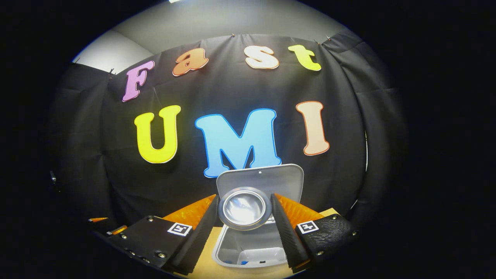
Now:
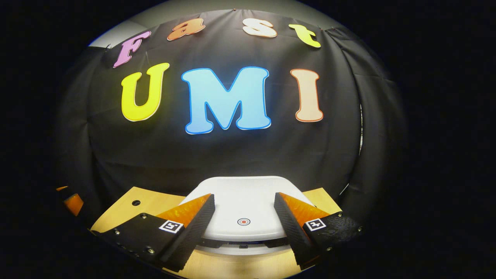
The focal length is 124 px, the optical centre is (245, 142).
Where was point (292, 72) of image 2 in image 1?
[297, 107]
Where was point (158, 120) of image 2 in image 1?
[177, 163]
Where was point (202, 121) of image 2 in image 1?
[219, 166]
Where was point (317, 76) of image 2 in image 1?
[321, 105]
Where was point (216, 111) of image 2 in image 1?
[231, 156]
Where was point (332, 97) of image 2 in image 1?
[336, 124]
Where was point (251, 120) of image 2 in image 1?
[263, 162]
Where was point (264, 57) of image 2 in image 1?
[270, 95]
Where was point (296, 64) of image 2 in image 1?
[300, 96]
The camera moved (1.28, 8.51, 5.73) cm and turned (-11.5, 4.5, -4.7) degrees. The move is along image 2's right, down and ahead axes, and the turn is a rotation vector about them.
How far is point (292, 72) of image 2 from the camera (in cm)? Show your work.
In image 1: (297, 107)
Lens distortion: too large to triangulate
Depth ≈ 44.7 cm
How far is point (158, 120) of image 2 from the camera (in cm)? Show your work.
In image 1: (177, 163)
Lens distortion: too large to triangulate
Depth ≈ 41.7 cm
